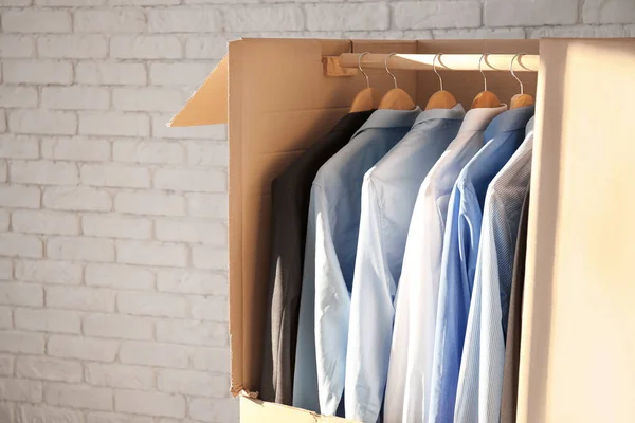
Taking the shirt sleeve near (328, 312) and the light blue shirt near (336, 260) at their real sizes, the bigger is the light blue shirt.
